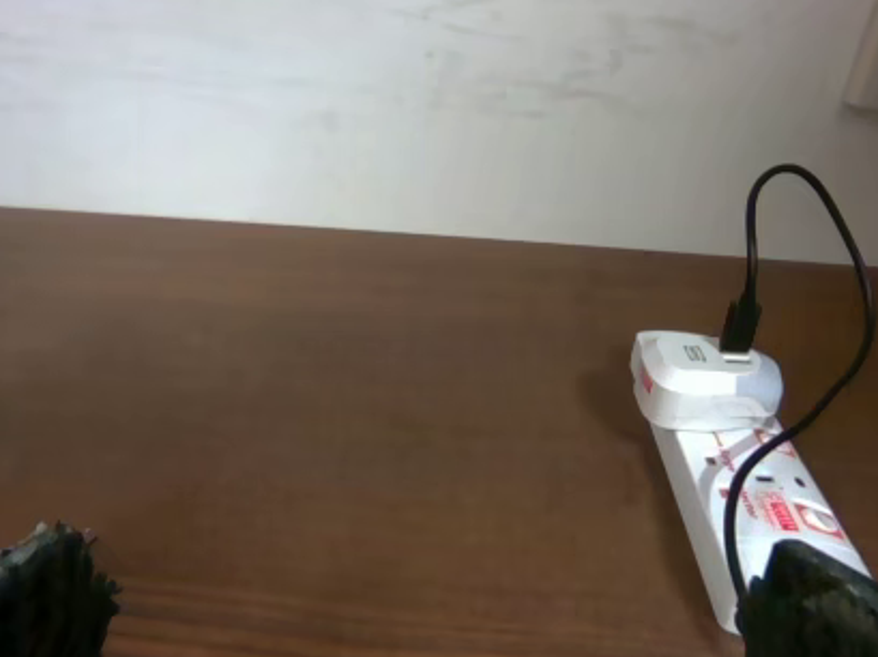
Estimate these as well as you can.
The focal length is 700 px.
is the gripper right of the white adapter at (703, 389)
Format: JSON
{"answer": false}
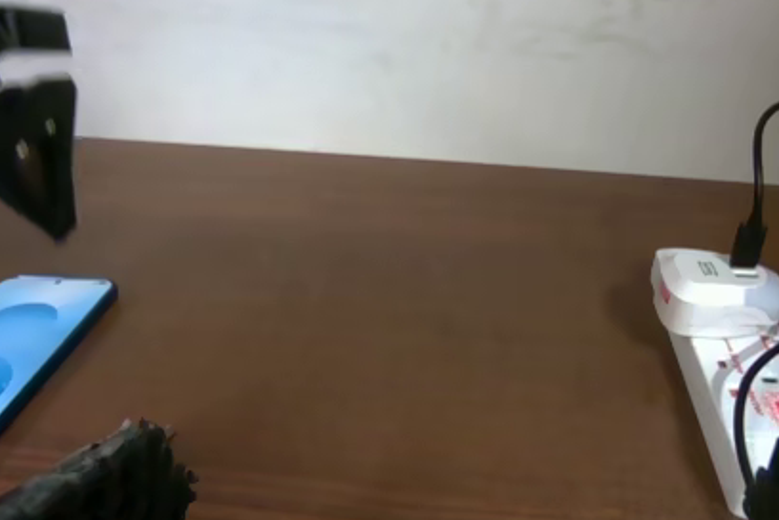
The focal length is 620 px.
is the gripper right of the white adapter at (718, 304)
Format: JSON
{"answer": false}
